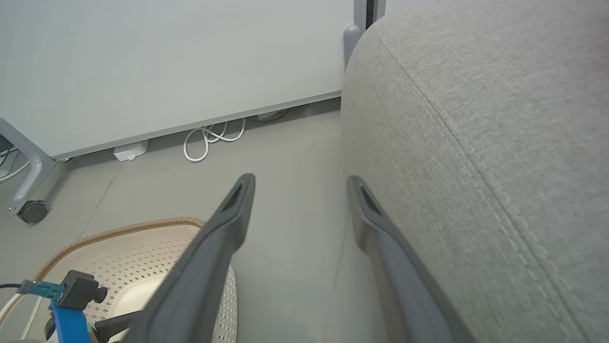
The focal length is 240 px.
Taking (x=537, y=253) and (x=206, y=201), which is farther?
(x=206, y=201)

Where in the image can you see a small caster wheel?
(31, 211)

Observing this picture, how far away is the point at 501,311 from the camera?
94 millimetres

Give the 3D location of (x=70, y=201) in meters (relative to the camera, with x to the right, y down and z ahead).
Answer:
(-0.662, 0.089, 0.636)

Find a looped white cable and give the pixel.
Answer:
[210,138]

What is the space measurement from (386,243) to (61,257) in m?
0.491

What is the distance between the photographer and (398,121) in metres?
0.185

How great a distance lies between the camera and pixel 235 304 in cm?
35.0

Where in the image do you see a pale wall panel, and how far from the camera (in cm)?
[166,61], 52.5 cm

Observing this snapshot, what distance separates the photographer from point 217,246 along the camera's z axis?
0.233ft

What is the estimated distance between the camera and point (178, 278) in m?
0.060

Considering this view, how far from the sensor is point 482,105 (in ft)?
0.450

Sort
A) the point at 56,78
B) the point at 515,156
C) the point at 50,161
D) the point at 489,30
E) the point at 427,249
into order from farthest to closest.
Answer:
the point at 50,161 > the point at 56,78 > the point at 489,30 > the point at 427,249 > the point at 515,156

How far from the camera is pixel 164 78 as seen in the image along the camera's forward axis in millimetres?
553

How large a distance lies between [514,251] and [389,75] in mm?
169

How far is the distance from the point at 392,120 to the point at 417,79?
0.121 ft

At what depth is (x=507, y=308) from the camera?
0.304 feet

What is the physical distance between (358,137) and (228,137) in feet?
1.735

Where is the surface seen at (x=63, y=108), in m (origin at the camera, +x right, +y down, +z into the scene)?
(-0.609, -0.159, 0.565)

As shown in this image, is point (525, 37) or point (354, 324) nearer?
point (525, 37)
